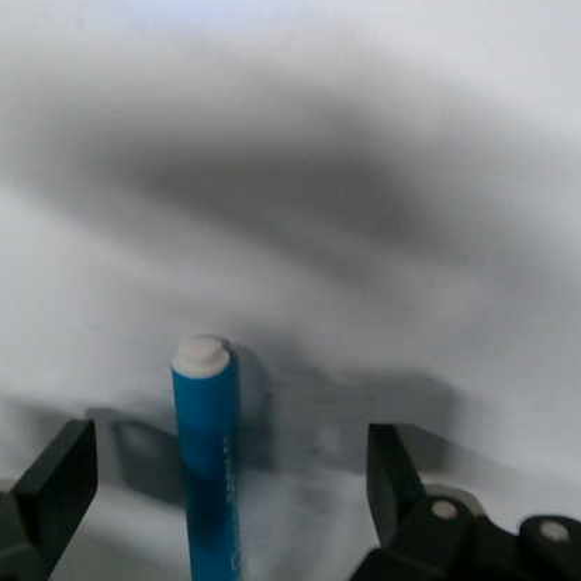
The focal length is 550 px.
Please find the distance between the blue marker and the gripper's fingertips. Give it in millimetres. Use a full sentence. From the end effector fingertips to the blue marker it is 19 mm.
